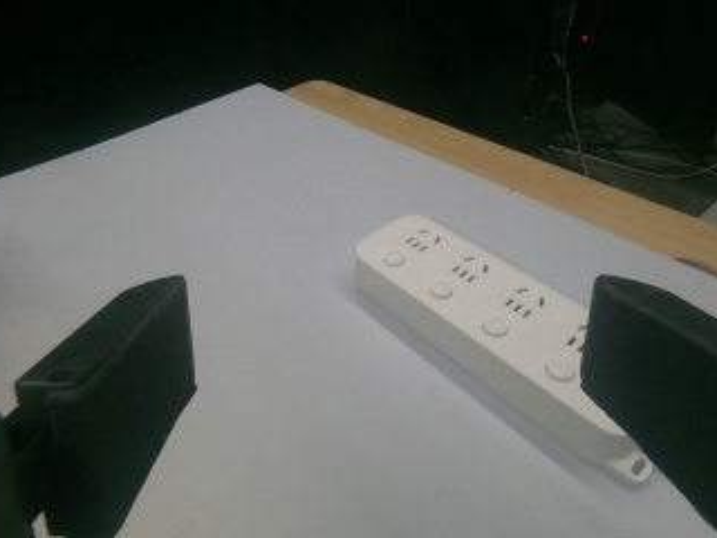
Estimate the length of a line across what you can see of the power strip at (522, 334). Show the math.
Real size ~ 7.1 cm
Opposite edges: (486, 384), (555, 292)
Size in pixels = sqrt((555 - 486)**2 + (384 - 292)**2) = 115 px
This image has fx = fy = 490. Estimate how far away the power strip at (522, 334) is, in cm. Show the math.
Depth = focal length * real size / size in pixels = 490 * 7.1 / 115 = 30.3 cm
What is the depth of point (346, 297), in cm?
34.9
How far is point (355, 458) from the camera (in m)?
0.259
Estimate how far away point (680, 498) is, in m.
0.236
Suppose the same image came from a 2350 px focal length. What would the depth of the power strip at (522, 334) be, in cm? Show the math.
Depth = focal length * real size / size in pixels = 2350 * 7.1 / 115 = 145.1 cm
